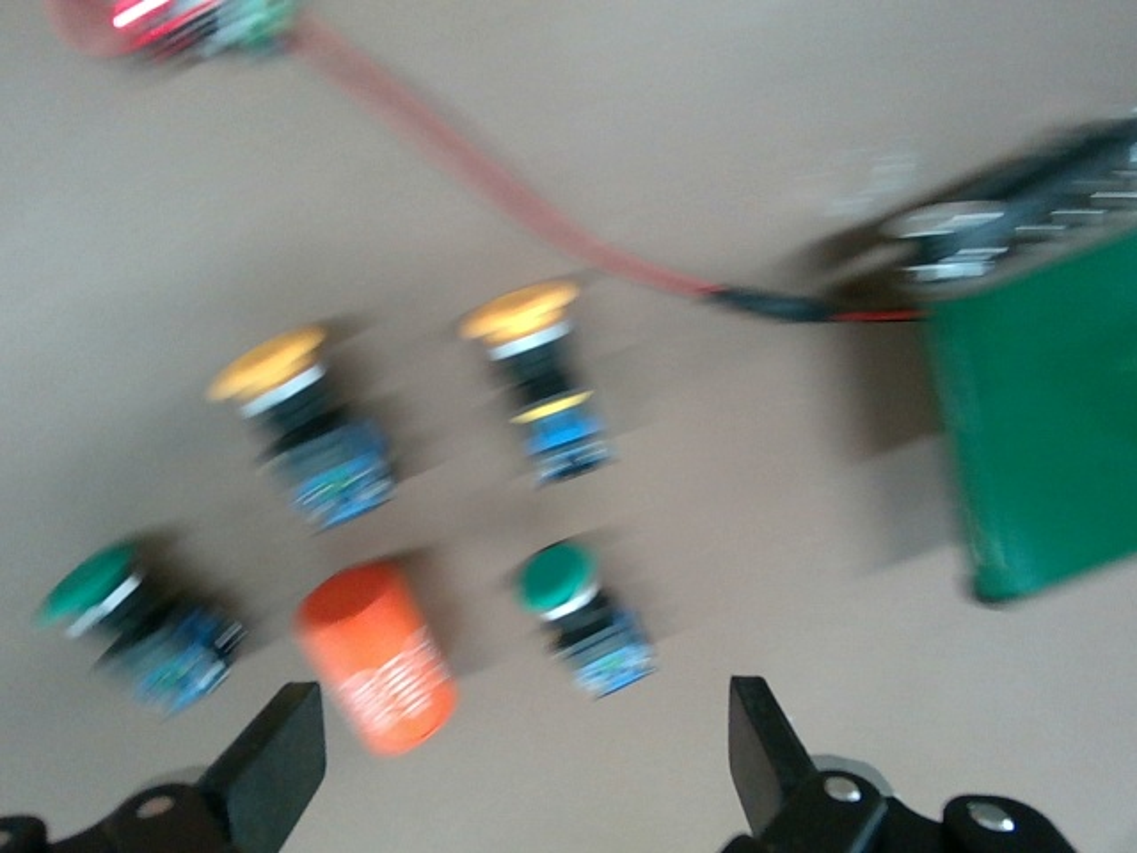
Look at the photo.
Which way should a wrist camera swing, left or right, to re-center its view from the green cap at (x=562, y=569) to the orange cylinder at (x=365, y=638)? left
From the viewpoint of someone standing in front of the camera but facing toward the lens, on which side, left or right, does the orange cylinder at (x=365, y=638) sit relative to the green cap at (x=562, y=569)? right
